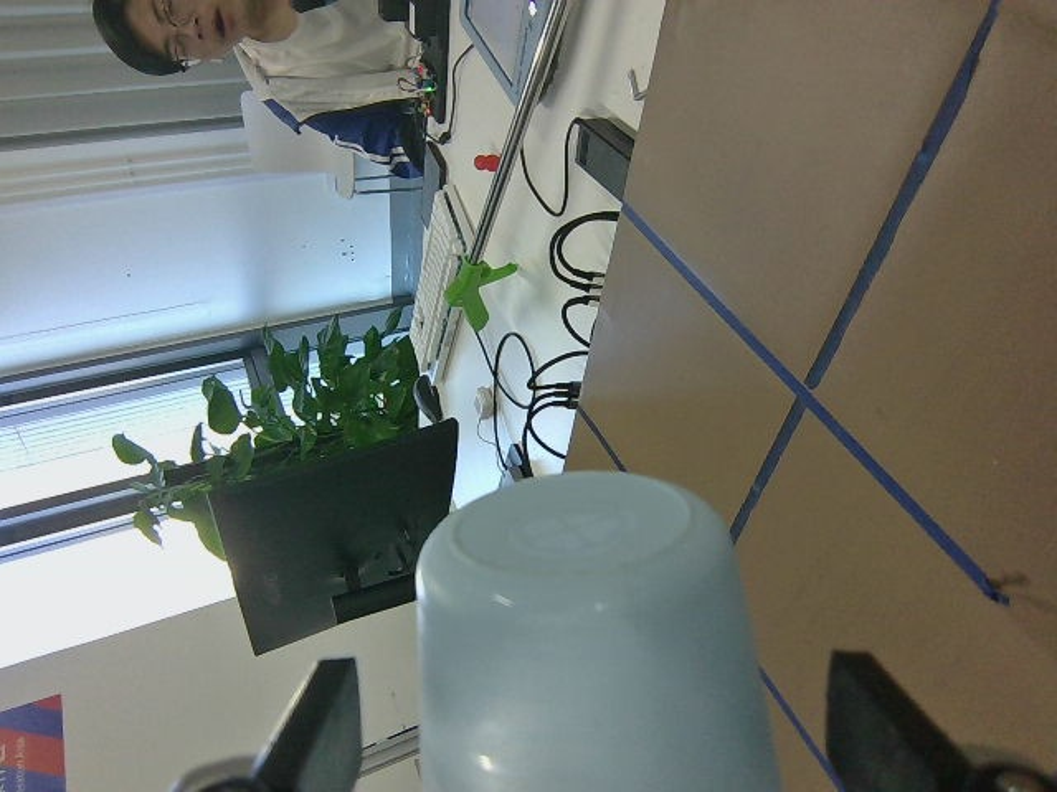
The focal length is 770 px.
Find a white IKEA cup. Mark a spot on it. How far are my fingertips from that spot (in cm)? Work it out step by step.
Where the fingertips would meet: pixel (588, 672), depth ≈ 16.0 cm
White IKEA cup: pixel (588, 659), depth ≈ 11.5 cm
Ahead = object depth − fingertip depth = 11.5 − 16.0 = -4.5 cm
Right of the fingertips ≈ -0.3 cm
Down from the fingertips ≈ -1.8 cm
Straight-line distance = √(ahead² + right² + down²) = √((-4.5)² + (-0.3)² + (-1.8)²) = 4.9 cm
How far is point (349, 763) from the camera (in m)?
0.14
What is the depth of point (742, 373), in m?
0.55
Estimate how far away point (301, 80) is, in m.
1.48
